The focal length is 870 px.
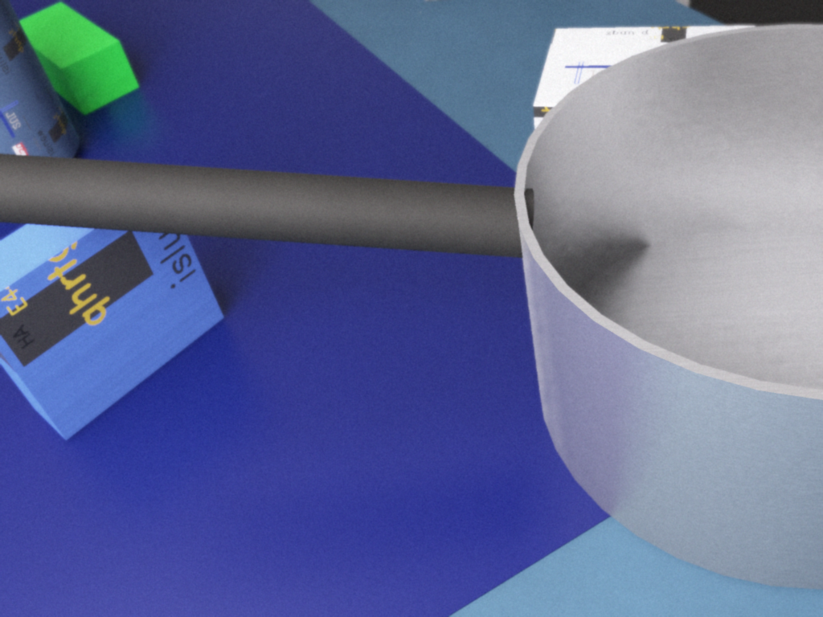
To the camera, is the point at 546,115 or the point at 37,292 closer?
the point at 546,115

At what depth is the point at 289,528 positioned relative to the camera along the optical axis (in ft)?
1.012

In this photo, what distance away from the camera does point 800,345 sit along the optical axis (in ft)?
1.062

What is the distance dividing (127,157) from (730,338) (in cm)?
34.2

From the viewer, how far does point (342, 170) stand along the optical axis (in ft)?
1.490

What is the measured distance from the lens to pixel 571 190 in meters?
0.322

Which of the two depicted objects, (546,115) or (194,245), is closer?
(546,115)

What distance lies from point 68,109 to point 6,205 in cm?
30.4

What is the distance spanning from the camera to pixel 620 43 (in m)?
0.385

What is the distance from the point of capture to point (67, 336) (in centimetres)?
33.3

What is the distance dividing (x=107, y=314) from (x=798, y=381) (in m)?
0.261

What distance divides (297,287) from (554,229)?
0.131 meters

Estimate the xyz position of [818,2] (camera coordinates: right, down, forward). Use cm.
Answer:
(63.6, -47.7, 136.1)

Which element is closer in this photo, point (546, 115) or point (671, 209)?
point (546, 115)

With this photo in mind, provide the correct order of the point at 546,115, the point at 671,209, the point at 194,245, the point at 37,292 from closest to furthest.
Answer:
the point at 546,115 → the point at 37,292 → the point at 671,209 → the point at 194,245

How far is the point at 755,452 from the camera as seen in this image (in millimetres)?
221

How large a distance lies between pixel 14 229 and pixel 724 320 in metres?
0.359

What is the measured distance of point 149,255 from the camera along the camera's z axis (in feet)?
1.133

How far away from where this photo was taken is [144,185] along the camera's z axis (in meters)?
0.268

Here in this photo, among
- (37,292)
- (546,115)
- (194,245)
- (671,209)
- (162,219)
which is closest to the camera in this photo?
(162,219)

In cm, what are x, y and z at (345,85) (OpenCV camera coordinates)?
(-3.9, -13.1, 51.4)

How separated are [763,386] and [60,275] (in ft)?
0.796

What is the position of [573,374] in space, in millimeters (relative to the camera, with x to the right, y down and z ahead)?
(48, 20, 257)
